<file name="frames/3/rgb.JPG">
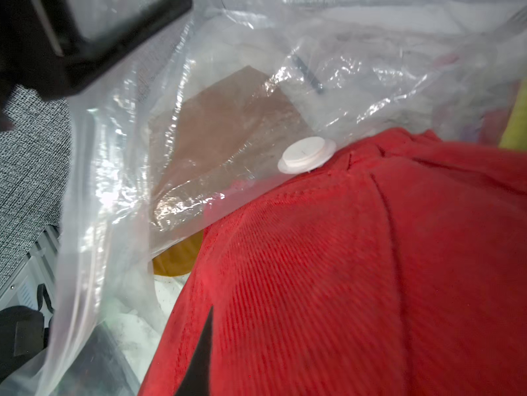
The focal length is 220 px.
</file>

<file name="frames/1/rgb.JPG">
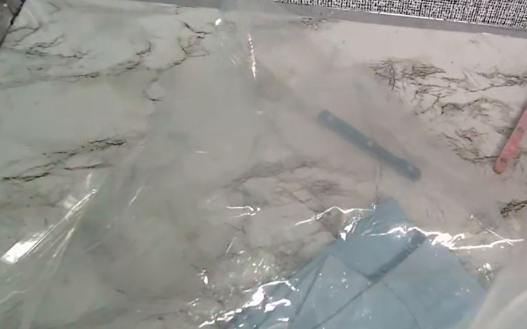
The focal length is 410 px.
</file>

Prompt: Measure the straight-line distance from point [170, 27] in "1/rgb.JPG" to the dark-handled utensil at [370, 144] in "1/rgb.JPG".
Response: 9.3 inches

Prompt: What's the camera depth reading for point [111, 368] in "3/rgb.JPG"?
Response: 12.4 inches

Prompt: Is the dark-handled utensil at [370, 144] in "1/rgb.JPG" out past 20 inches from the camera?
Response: No

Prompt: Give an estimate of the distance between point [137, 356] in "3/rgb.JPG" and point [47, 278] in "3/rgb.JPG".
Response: 11.7 inches

